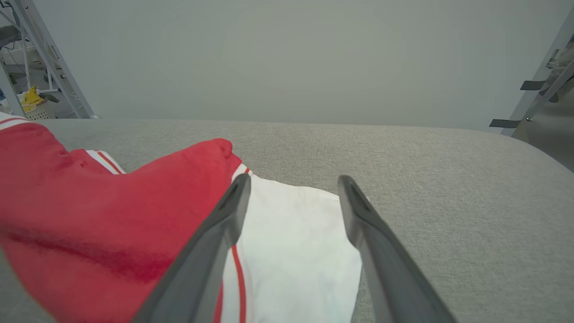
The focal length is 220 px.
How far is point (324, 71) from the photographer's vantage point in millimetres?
500

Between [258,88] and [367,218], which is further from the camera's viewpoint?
[258,88]

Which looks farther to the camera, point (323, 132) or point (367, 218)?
point (323, 132)

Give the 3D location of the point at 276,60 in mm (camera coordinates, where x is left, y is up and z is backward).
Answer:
(23, 229, -503)

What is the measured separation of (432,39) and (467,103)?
175mm

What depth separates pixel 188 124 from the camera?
36.9 centimetres

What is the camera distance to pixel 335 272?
0.505 feet

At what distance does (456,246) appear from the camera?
0.557 ft

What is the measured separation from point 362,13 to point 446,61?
203 millimetres

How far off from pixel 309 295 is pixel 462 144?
0.296 m

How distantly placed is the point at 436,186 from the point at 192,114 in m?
0.610

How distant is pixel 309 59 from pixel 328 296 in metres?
0.469

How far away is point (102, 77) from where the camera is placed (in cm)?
61.2

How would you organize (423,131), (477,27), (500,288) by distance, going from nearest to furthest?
(500,288) → (423,131) → (477,27)

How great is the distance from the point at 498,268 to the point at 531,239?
0.056 meters

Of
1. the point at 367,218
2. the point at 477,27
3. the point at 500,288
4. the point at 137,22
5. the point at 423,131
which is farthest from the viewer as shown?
the point at 137,22

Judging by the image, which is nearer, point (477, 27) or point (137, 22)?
point (477, 27)

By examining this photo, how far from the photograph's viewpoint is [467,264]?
0.158 meters

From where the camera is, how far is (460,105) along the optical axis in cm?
49.4

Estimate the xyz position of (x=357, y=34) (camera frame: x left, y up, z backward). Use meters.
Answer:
(-0.145, 0.258, -0.446)

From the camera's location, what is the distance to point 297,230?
0.182m

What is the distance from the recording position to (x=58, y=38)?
0.562 meters

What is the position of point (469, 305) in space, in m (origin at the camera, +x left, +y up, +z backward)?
(-0.118, -0.094, -0.136)
